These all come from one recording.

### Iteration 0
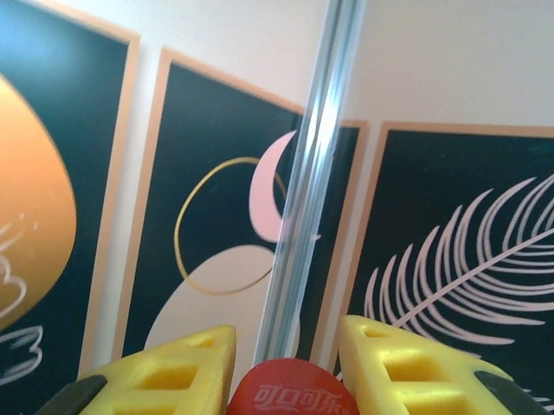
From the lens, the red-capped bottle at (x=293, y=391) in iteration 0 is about 8 centimeters away.

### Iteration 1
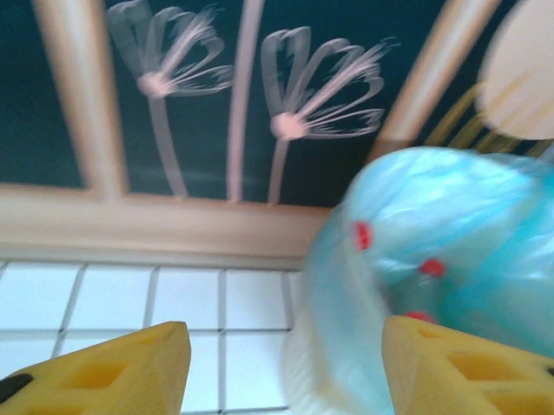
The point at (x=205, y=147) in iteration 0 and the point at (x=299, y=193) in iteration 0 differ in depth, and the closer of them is the point at (x=205, y=147) in iteration 0.
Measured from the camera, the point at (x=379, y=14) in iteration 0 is 46 centimeters away.

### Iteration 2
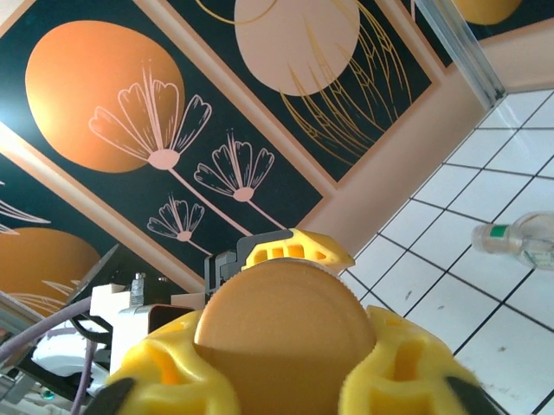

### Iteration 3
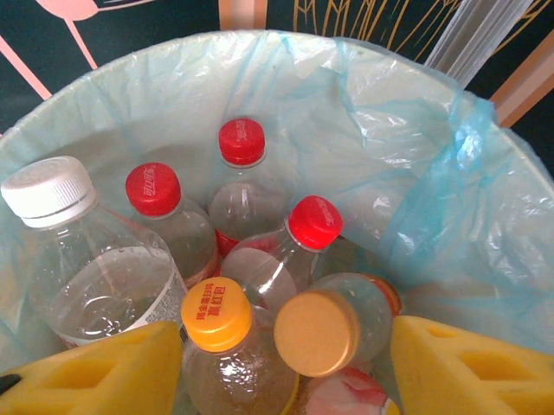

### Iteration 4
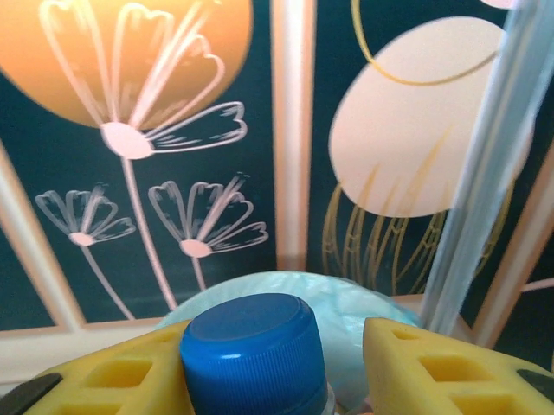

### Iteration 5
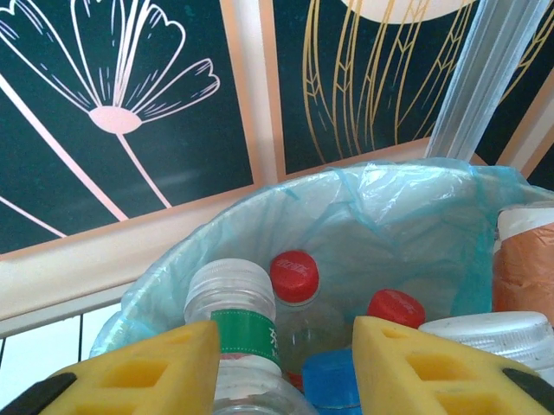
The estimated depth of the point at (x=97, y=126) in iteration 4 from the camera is 38 centimeters.
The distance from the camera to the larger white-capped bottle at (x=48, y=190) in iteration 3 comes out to 14 centimeters.
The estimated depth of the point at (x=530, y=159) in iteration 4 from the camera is 39 centimeters.
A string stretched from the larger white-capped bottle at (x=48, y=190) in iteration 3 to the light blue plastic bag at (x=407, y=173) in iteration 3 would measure 19 centimeters.
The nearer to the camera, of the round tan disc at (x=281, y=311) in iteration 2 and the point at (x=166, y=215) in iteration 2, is the round tan disc at (x=281, y=311) in iteration 2.
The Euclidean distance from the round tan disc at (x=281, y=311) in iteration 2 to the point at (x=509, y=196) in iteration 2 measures 58 centimeters.
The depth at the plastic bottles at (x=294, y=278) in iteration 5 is 21 centimeters.
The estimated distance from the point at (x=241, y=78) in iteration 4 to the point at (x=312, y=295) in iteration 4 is 25 centimeters.
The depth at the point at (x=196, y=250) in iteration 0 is 42 centimeters.
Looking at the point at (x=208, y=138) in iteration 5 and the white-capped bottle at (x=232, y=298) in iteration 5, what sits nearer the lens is the white-capped bottle at (x=232, y=298) in iteration 5.
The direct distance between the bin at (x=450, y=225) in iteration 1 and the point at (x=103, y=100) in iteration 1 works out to 38 centimeters.
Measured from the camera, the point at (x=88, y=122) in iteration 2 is 61 centimeters away.
